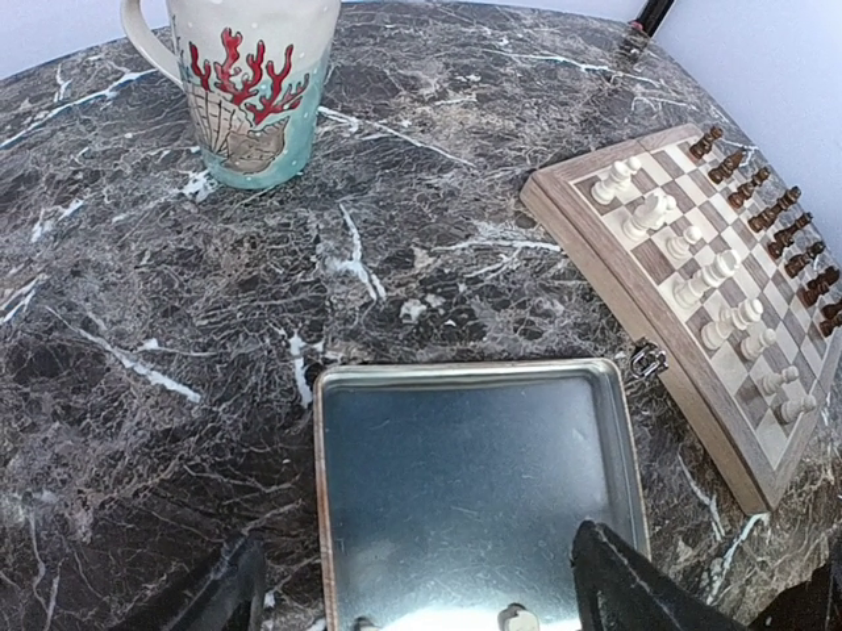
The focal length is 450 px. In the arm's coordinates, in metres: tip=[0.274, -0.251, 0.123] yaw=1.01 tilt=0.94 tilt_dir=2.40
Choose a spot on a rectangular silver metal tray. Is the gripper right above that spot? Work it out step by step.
Rectangular silver metal tray: at (463, 472)
Going straight down, the gripper lands at: (362, 548)
Offset right in the picture ~ 0.050 m
Offset up in the picture ~ 0.037 m
Picture right, in the arm's axes = (cos(yaw), sin(yaw)) = (cos(1.01), sin(1.01)) = (0.532, 0.847)
Picture up, in the arm's axes = (-sin(yaw), cos(yaw)) = (-0.847, 0.532)
Move = offset right * picture right + offset up * picture up = 0.050 * (0.532, 0.847) + 0.037 * (-0.847, 0.532) = (-0.005, 0.062) m
Goal = tip + move = (0.274, -0.251) + (-0.005, 0.062) = (0.269, -0.189) m
Distance to move = sqrt((-0.005)**2 + 0.062**2) = 0.062 m
Lined up (within 0.02 m)? 0.062 >= 0.02, so no
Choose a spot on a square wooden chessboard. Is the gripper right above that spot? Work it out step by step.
Square wooden chessboard: at (755, 450)
Going straight down, the gripper lands at: (362, 548)
Offset right in the picture ~ 0.250 m
Offset up in the picture ~ 0.033 m
Picture right, in the arm's axes = (cos(yaw), sin(yaw)) = (cos(1.01), sin(1.01)) = (0.532, 0.847)
Picture up, in the arm's axes = (-sin(yaw), cos(yaw)) = (-0.847, 0.532)
Move = offset right * picture right + offset up * picture up = 0.250 * (0.532, 0.847) + 0.033 * (-0.847, 0.532) = (0.105, 0.229) m
Goal = tip + move = (0.274, -0.251) + (0.105, 0.229) = (0.379, -0.022) m
Distance to move = sqrt(0.105**2 + 0.229**2) = 0.252 m
Lined up (within 0.02 m)? 0.252 >= 0.02, so no
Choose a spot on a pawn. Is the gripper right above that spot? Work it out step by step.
Pawn: at (772, 381)
Going straight down, the gripper lands at: (362, 548)
Offset right in the picture ~ 0.280 m
Offset up in the picture ~ 0.079 m
Picture right, in the arm's axes = (cos(yaw), sin(yaw)) = (cos(1.01), sin(1.01)) = (0.532, 0.847)
Picture up, in the arm's axes = (-sin(yaw), cos(yaw)) = (-0.847, 0.532)
Move = offset right * picture right + offset up * picture up = 0.280 * (0.532, 0.847) + 0.079 * (-0.847, 0.532) = (0.082, 0.279) m
Goal = tip + move = (0.274, -0.251) + (0.082, 0.279) = (0.356, 0.028) m
Distance to move = sqrt(0.082**2 + 0.279**2) = 0.291 m
Lined up (within 0.02 m)? 0.291 >= 0.02, so no
